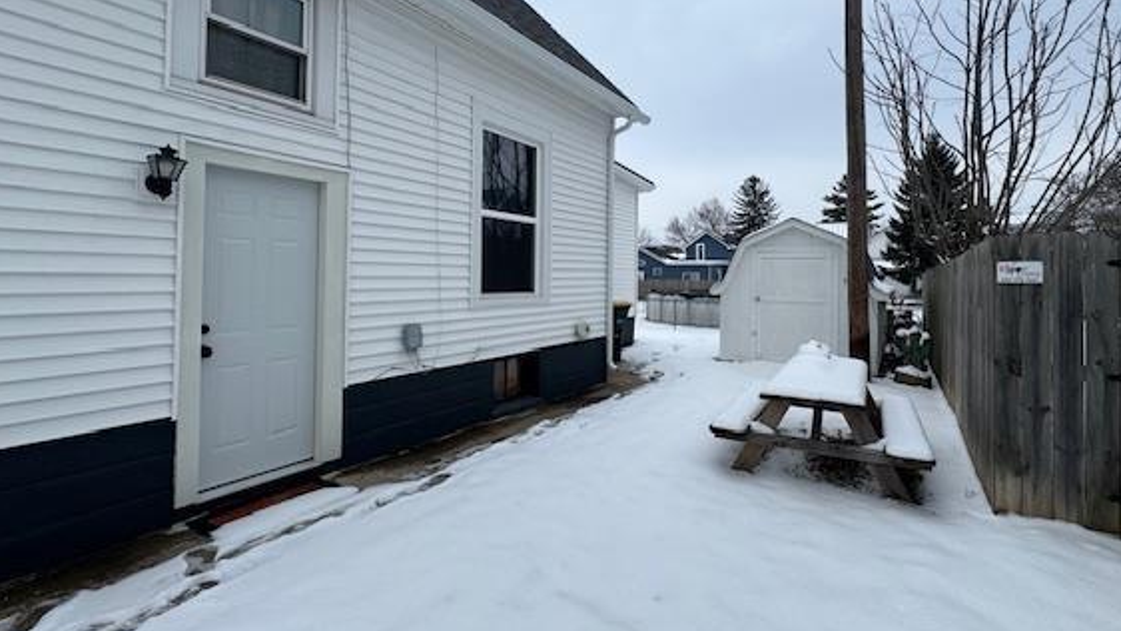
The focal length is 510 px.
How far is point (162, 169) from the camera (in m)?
2.94
